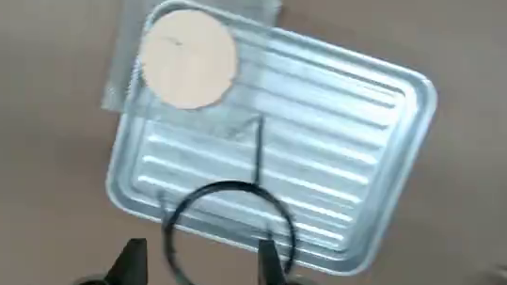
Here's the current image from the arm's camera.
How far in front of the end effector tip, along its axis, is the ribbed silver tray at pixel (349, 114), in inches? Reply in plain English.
For the fingertips to be even with the ribbed silver tray at pixel (349, 114), the arm must advance 7.1in.
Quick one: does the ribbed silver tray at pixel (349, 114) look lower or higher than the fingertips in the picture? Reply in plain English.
In the picture, the ribbed silver tray at pixel (349, 114) appears higher than the fingertips.
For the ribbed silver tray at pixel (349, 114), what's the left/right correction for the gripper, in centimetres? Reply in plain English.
Compared with the fingertips, the ribbed silver tray at pixel (349, 114) sits off to the side by 11.9cm to the right.
